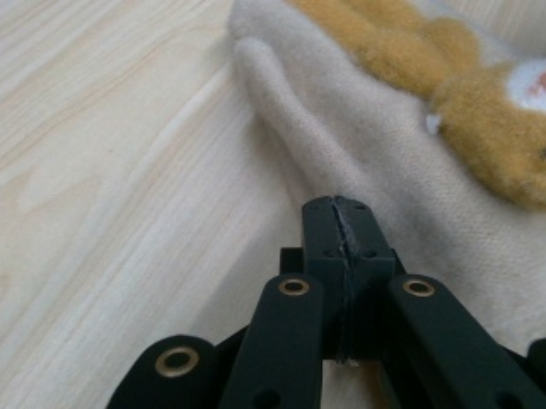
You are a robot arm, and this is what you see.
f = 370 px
* **closer: the spot at column 509, row 312 or the spot at column 26, row 212:** the spot at column 509, row 312
* **nearer to lens (the spot at column 169, row 38 / the spot at column 248, row 312):** the spot at column 248, row 312
* **estimated 3D distance, the spot at column 248, row 312 to the spot at column 169, row 38:** 12 centimeters
* **the spot at column 282, row 181 camera distance:** 14 centimeters
* **more distant: the spot at column 89, row 225 or the spot at column 528, row 295:** the spot at column 89, row 225
